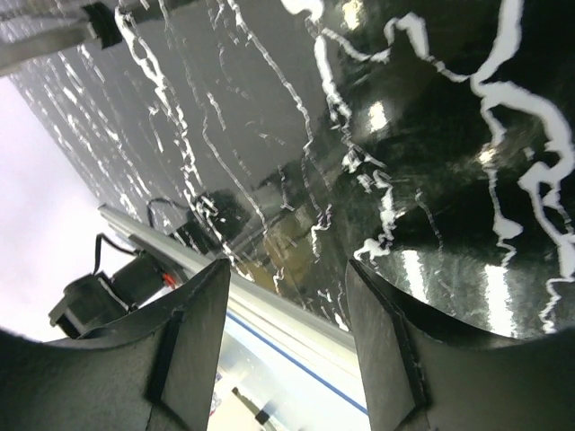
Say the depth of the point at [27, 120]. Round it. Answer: 65 centimetres.
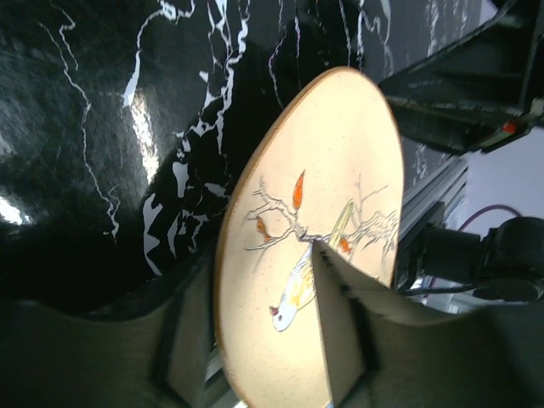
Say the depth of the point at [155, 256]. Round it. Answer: 13 centimetres.
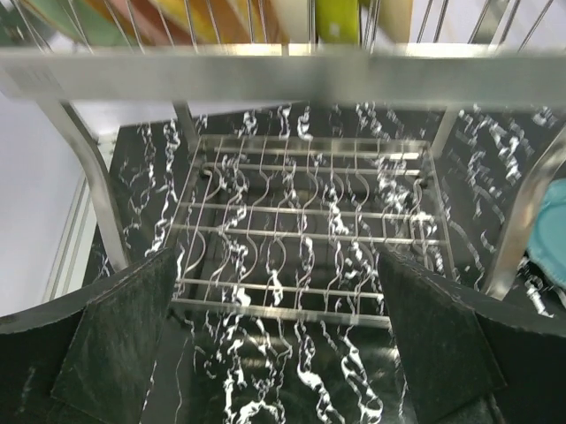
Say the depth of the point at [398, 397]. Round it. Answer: 40 centimetres.
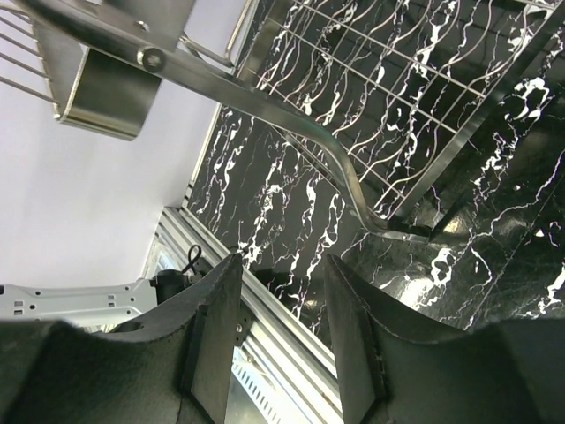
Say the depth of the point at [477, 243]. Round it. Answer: 36 centimetres.
